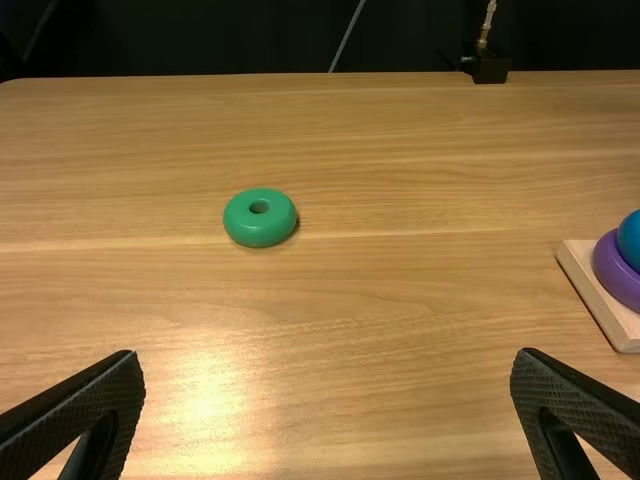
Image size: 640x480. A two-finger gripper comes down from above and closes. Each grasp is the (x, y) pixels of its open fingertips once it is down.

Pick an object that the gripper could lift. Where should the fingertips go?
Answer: [[211, 229], [309, 217]]

